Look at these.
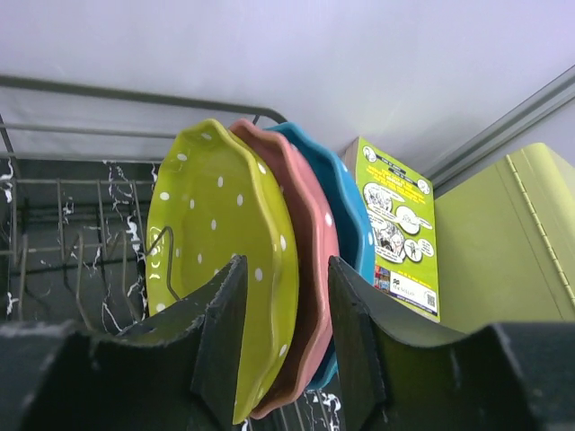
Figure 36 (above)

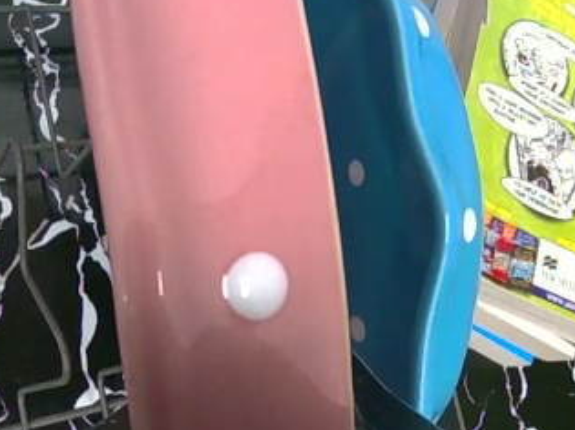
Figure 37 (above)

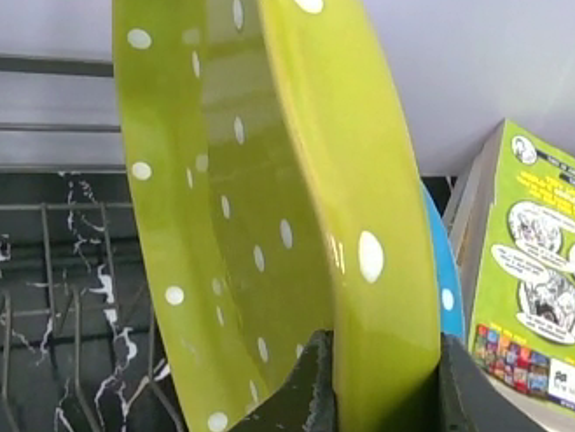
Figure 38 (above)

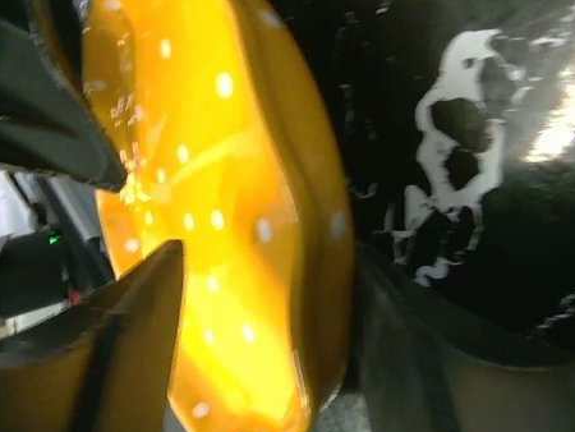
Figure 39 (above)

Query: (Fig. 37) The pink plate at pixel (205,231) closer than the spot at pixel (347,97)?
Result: yes
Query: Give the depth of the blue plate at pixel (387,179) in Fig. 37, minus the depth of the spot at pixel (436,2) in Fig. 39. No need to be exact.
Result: 5 cm
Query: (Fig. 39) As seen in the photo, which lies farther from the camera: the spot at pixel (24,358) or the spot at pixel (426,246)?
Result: the spot at pixel (426,246)
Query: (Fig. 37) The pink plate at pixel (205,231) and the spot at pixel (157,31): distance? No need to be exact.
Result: 2 cm
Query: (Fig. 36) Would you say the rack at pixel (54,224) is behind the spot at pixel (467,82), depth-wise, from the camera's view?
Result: no
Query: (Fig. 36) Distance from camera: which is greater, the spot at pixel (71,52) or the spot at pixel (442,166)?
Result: the spot at pixel (442,166)
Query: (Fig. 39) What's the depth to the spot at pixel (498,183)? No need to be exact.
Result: 11 cm
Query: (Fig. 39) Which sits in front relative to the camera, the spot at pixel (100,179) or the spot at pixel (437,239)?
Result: the spot at pixel (437,239)
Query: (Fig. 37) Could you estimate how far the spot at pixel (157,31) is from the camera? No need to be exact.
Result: 7 cm
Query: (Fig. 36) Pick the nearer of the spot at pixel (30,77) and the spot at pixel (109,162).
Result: the spot at pixel (30,77)
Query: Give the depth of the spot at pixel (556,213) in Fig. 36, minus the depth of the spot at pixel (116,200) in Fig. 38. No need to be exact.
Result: -10 cm
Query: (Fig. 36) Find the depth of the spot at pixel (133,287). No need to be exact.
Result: 31 cm
